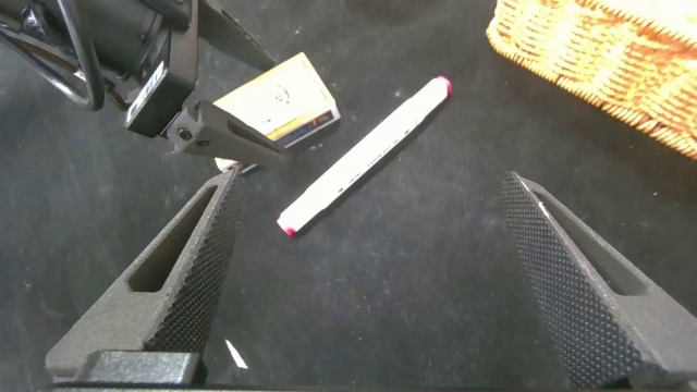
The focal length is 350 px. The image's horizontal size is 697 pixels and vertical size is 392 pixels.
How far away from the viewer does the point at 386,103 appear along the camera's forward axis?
0.26 m

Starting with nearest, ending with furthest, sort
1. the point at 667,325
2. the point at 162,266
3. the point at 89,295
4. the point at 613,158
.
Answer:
the point at 667,325 → the point at 162,266 → the point at 613,158 → the point at 89,295

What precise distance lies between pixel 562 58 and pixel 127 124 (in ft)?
0.83

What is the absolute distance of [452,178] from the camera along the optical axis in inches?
8.88

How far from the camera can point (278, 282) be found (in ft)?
0.74

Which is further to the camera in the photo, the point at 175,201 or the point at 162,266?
the point at 175,201

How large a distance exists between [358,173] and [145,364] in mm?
182

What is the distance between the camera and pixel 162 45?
0.564 feet

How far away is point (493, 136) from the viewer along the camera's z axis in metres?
0.23

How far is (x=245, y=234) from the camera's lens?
244 mm

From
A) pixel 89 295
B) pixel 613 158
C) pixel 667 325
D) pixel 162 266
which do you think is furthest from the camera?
pixel 89 295

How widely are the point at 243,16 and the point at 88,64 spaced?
9.02 inches

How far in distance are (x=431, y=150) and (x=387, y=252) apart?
75 mm

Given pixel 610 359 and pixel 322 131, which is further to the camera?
pixel 322 131

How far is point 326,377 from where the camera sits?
0.647 feet

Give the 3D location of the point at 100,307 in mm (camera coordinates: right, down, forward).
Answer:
(-52, 23, 75)

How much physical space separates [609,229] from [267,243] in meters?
0.20

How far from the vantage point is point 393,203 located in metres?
0.23

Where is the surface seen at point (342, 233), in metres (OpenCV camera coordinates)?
(-0.002, 0.022, 0.228)

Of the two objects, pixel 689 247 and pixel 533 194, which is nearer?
pixel 533 194

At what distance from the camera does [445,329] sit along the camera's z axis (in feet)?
0.63

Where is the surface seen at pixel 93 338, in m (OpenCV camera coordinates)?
(-0.050, 0.027, 0.069)
